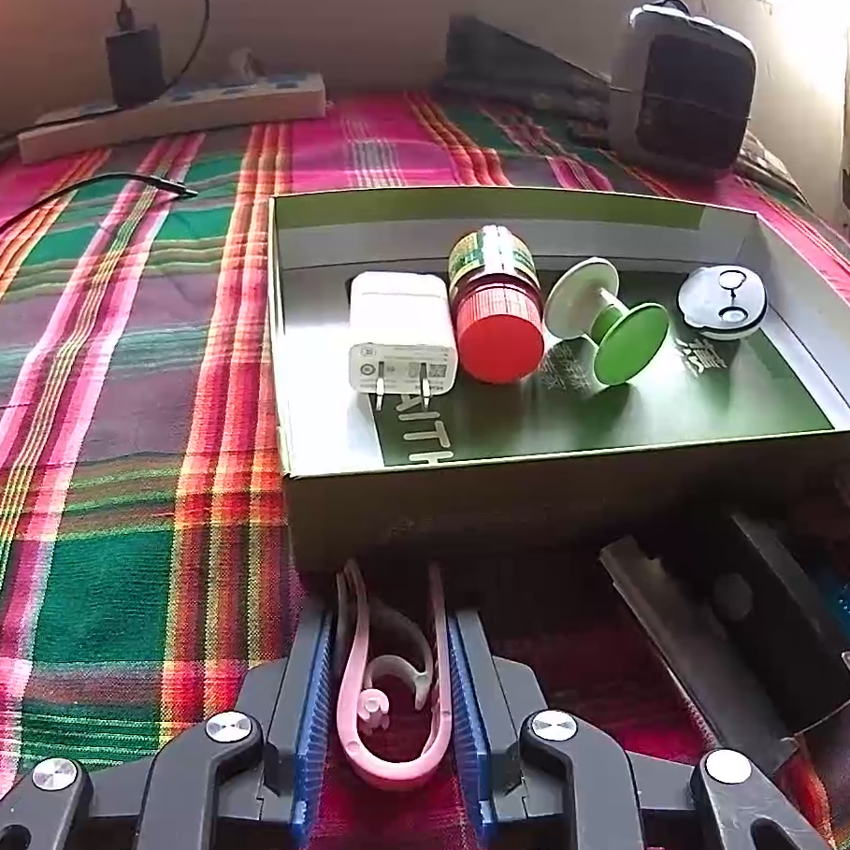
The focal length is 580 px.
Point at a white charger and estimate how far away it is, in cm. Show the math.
Pixel: (401, 340)
Endpoints: (349, 337), (453, 337)
Apparent size = 453 - 349 = 104 px
True size ~ 3.1 cm
Distance from the camera = focal length * true size / apparent size = 580 * 3.1 / 104 = 17.3 cm
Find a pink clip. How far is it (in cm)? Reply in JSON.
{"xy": [360, 704], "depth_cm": 10.8}
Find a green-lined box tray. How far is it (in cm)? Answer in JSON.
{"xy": [422, 484], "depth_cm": 11.9}
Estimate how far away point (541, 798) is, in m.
0.066
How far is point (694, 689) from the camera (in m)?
0.114
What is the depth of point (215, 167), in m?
0.312
